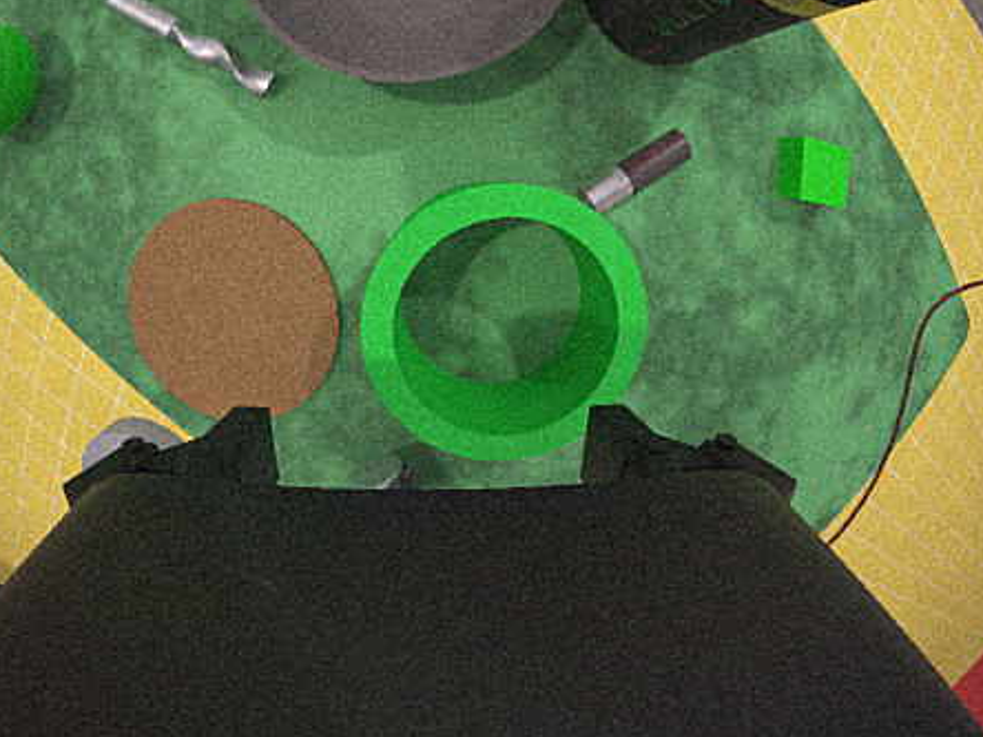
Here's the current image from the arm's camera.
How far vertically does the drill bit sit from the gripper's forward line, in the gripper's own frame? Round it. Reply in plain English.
In end-effector coordinates, the vertical delta from the gripper's pointing axis to the drill bit is 5 inches up.
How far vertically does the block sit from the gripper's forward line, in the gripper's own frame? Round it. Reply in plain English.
In end-effector coordinates, the vertical delta from the gripper's pointing axis to the block is 3 inches up.
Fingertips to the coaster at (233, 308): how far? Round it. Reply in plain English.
Measured from the fingertips, the coaster is 5 inches away.
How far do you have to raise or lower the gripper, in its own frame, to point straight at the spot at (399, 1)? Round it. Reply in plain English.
In the gripper's frame, the spot at (399, 1) sits relative to its pointing line, up or down, at 5 inches up.
